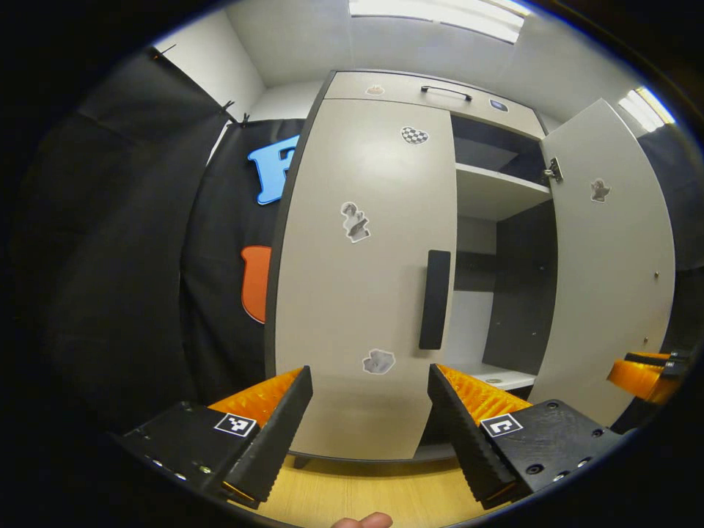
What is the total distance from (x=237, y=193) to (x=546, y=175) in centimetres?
86.8

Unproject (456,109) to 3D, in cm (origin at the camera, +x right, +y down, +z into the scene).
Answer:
(18.8, -34.1, 32.4)

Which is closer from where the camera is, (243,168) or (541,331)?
(541,331)

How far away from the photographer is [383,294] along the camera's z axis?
0.987ft

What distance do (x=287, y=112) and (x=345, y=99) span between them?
0.67m

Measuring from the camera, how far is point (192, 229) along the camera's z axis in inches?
25.84

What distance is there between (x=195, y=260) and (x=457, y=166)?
0.78 metres

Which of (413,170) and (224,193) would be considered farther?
(224,193)

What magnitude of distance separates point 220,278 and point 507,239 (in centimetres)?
83.4

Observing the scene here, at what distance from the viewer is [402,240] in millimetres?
305

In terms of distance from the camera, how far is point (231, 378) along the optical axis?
2.022ft

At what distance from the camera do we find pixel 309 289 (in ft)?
1.00

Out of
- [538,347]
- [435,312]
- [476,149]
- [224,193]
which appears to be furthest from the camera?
[224,193]

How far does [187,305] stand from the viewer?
627 millimetres

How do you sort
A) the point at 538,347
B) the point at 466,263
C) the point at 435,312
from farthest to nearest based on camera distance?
the point at 466,263, the point at 538,347, the point at 435,312

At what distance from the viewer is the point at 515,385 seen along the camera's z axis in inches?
11.71

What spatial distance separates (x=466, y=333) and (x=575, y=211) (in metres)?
0.45

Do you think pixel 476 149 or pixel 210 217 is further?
pixel 210 217

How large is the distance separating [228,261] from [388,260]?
563mm

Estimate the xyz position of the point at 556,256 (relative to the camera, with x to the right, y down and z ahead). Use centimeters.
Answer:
(38.1, -1.9, 31.7)

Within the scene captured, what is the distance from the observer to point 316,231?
308mm

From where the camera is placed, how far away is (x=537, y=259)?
381 millimetres

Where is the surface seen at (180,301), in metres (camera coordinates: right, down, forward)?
(-0.578, 0.136, 0.622)
